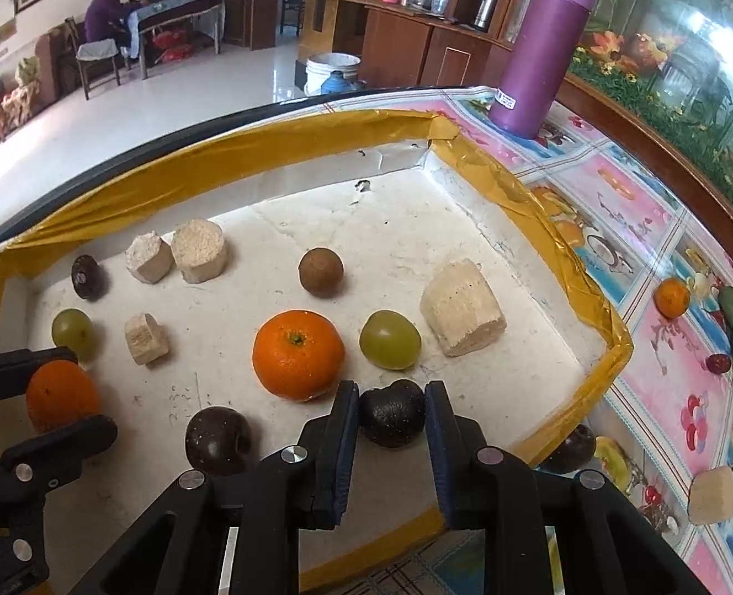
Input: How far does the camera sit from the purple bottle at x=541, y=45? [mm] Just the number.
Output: 233
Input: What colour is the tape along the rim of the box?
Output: The tape is a golden yellow-brown.
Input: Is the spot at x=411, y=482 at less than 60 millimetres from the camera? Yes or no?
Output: No
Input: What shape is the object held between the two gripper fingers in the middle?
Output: It is roughly round, like a ball.
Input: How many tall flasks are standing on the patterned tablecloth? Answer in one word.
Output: One
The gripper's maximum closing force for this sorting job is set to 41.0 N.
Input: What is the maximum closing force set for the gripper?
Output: 41.0 N
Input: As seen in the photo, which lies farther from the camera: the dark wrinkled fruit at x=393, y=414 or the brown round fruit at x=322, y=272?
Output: brown round fruit
